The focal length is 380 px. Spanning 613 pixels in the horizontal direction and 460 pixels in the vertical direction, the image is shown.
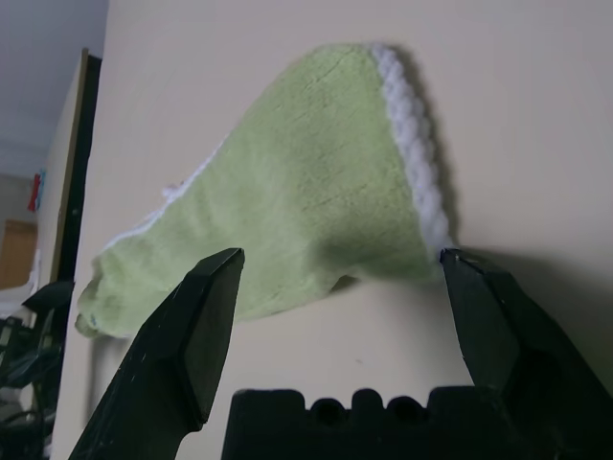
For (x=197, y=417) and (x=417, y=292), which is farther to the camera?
(x=417, y=292)

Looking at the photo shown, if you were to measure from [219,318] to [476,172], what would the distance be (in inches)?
3.75

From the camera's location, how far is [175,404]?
0.267ft

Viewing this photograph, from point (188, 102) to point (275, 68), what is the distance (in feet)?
0.57

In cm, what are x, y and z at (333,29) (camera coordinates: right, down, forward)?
(1.7, -11.1, 20.7)

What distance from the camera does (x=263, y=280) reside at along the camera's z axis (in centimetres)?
20.0

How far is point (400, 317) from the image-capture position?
14.2 cm

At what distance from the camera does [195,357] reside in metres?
0.09

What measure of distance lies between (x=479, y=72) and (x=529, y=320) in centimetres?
9.1

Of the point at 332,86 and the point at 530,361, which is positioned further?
the point at 332,86

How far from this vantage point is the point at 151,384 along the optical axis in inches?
2.89

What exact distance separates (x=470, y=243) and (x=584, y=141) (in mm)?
43

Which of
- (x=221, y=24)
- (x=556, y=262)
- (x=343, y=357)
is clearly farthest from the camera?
(x=221, y=24)

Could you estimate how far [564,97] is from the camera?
0.11 m

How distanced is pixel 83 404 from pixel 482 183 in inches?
23.45

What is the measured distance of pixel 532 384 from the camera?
3.08 inches

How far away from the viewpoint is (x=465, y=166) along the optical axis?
130mm

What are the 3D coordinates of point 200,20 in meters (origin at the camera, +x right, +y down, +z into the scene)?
(-0.113, -0.232, 0.413)

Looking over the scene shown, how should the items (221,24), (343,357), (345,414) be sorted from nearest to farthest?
(345,414) → (343,357) → (221,24)

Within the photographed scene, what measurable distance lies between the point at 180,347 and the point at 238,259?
0.05 metres

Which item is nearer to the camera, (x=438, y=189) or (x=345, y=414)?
(x=345, y=414)

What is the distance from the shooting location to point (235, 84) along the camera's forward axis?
304mm

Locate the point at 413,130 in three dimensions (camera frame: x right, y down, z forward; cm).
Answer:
(4.2, -3.8, 14.4)
